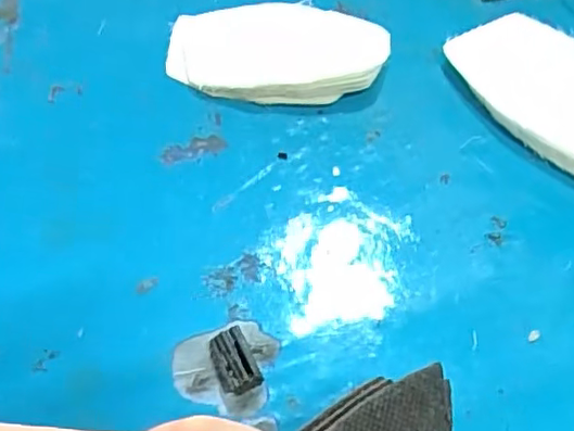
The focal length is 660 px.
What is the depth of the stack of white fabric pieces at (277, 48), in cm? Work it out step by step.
Opposite edges: (166, 54), (390, 54)
Physical span ≈ 10.7 cm
Apparent span = 390 - 166 = 224 px
Depth = focal length · physical span / apparent span = 660 · 10.7 / 224 = 31.5 cm
